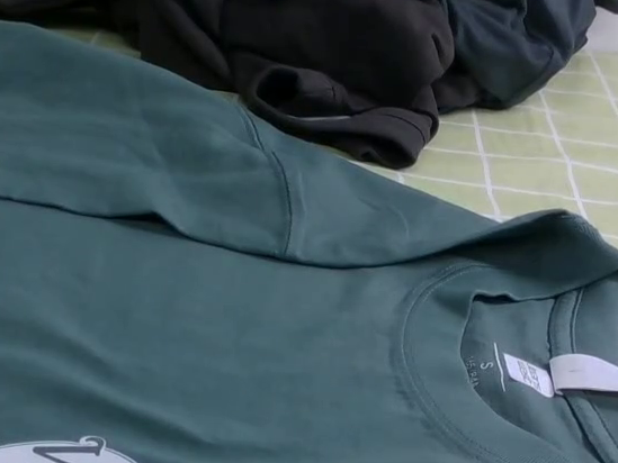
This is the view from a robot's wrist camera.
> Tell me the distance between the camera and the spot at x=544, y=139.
About 610 mm.
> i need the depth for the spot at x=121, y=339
About 384 mm.
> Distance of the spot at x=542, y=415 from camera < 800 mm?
Yes.
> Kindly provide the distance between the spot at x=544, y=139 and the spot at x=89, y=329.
About 328 mm.
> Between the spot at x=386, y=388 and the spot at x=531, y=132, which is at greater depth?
The spot at x=531, y=132.
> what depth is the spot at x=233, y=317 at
About 406 mm.
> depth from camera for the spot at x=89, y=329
About 387 mm.
